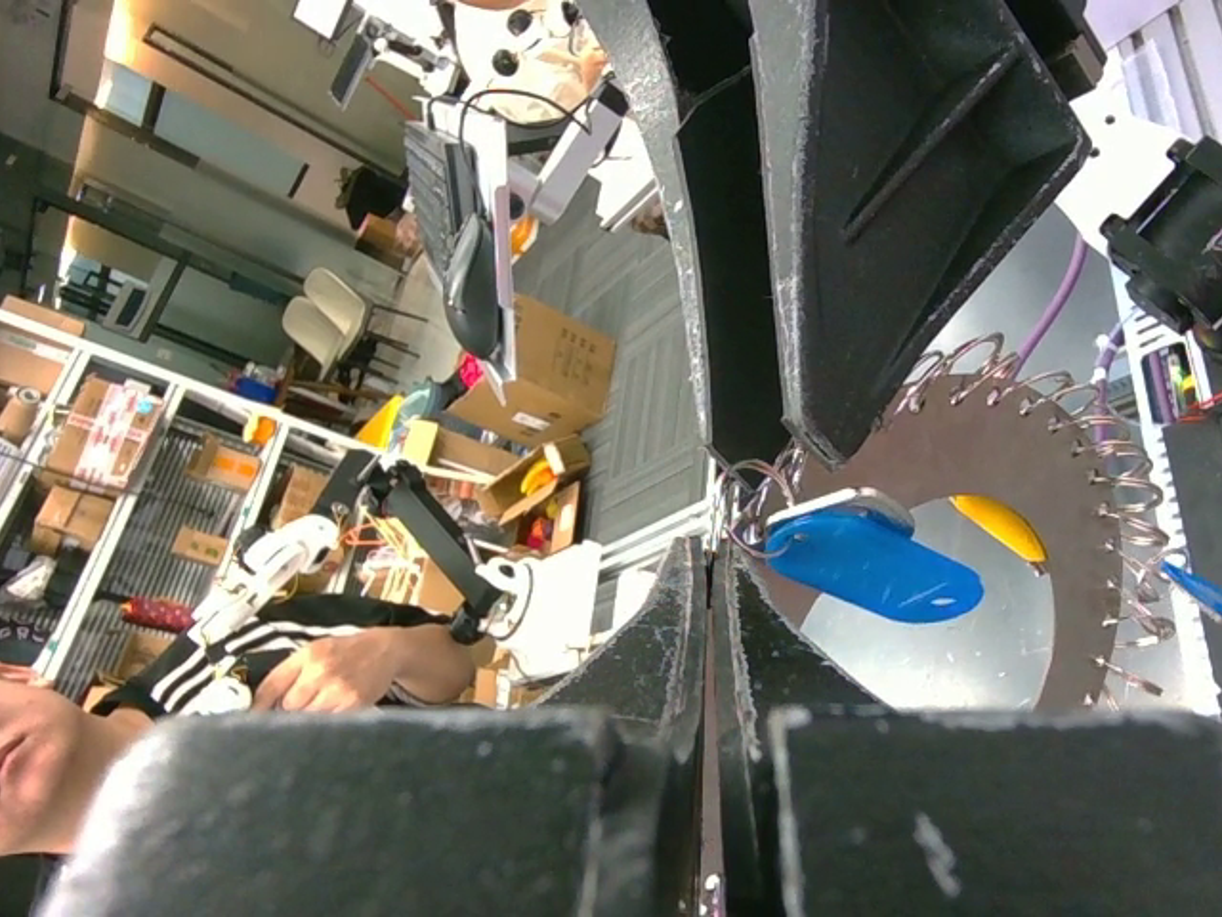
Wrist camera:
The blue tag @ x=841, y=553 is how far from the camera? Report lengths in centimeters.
15.3 cm.
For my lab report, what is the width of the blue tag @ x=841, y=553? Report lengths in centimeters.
1.7 cm.
